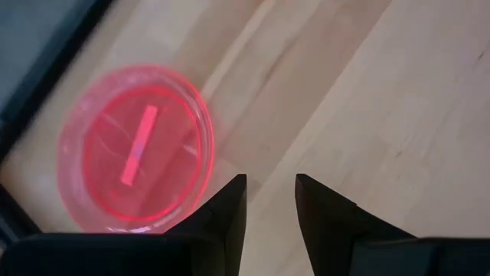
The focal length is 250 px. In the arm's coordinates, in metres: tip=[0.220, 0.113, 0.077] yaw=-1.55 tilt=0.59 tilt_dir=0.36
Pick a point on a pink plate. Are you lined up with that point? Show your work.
Pink plate: pixel (138, 169)
Spot straight below the gripper: (285, 187)
Error right in the image ~ -0.133 m
Error up in the image ~ 0.018 m
Image right, in the arm's axes = (cos(yaw), sin(yaw)) = (cos(-1.55), sin(-1.55)) = (0.021, -1.000)
Image up, in the arm's axes = (-sin(yaw), cos(yaw)) = (1.000, 0.021)
Move = error right * image right + error up * image up = -0.133 * (0.021, -1.000) + 0.018 * (1.000, 0.021) = (0.015, 0.133) m
New position = tip + move = (0.220, 0.113) + (0.015, 0.133) = (0.235, 0.246) m
Distance to move = sqrt(0.015**2 + 0.133**2) = 0.134 m
Lined up (within 0.02 m)? 0.134 >= 0.02, so no
